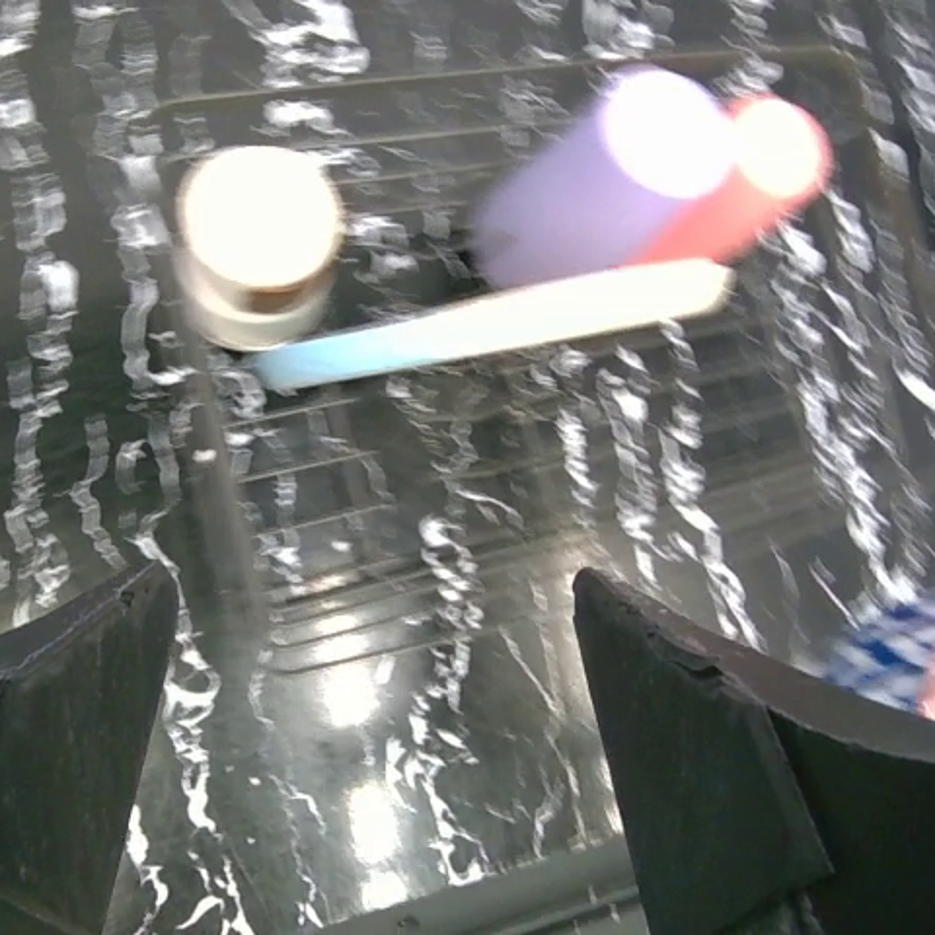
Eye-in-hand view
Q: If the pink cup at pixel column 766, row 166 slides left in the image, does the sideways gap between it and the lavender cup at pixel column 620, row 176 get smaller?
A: Yes.
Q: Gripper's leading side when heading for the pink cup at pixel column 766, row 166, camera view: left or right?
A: Right.
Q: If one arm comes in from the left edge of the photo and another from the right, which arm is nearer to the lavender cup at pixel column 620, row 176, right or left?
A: Right.
